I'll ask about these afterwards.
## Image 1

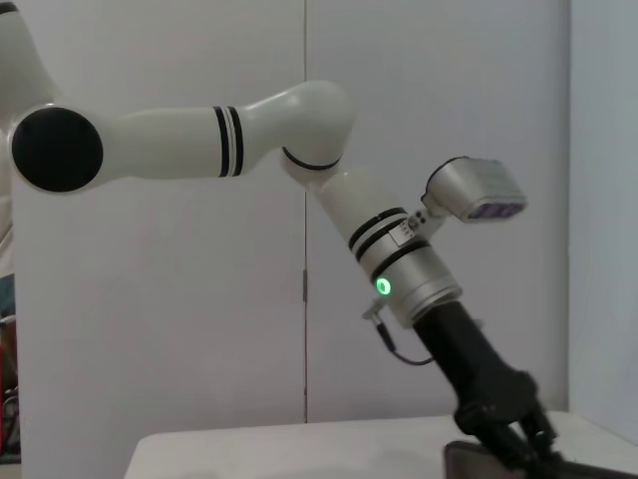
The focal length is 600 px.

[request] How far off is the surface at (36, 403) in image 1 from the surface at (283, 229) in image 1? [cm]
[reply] 37.3 cm
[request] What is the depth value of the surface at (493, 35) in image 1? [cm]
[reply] 82.8 cm
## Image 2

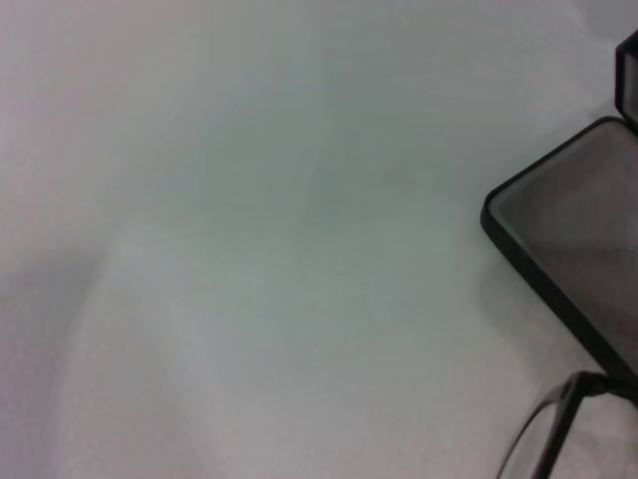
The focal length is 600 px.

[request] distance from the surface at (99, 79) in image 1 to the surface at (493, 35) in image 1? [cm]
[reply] 51.8 cm
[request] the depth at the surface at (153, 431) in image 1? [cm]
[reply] 77.7 cm
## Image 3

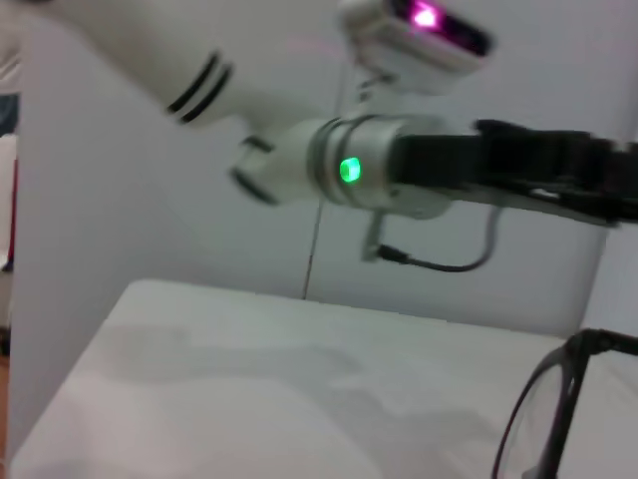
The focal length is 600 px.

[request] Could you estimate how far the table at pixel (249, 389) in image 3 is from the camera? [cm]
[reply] 51.9 cm
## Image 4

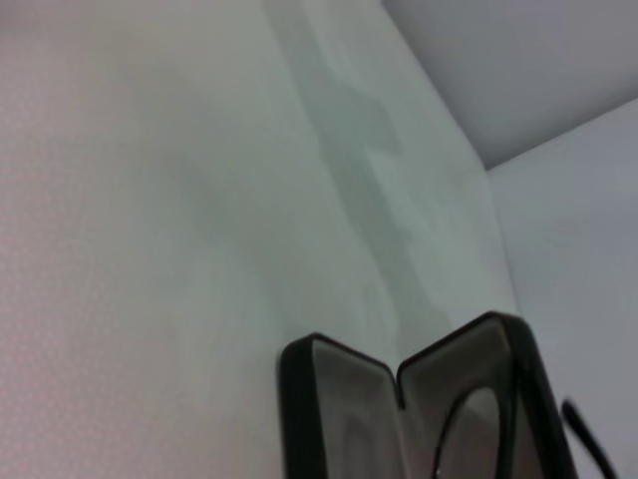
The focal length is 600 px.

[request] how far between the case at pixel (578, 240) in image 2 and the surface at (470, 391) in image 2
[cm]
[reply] 6.5 cm
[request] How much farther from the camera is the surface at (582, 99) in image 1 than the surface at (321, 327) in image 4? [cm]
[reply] 56.6 cm
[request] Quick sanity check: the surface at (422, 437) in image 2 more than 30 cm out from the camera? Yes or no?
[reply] No
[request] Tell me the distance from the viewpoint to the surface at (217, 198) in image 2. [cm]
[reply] 24.4 cm
